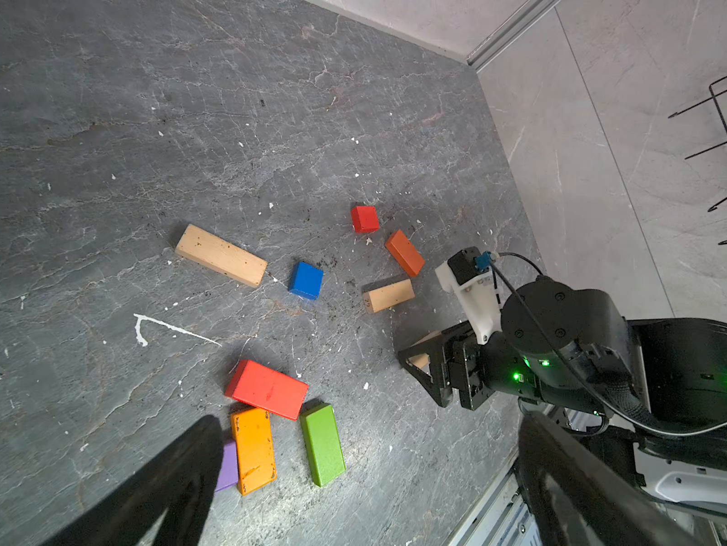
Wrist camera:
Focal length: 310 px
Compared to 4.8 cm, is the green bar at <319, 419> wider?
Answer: No.
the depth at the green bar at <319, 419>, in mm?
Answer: Approx. 296 mm.
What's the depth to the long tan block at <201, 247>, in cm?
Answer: Approx. 27.2 cm.
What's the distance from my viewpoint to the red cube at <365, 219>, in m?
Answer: Approx. 0.394 m.
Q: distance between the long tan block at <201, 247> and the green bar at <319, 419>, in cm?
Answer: Approx. 18.7 cm.
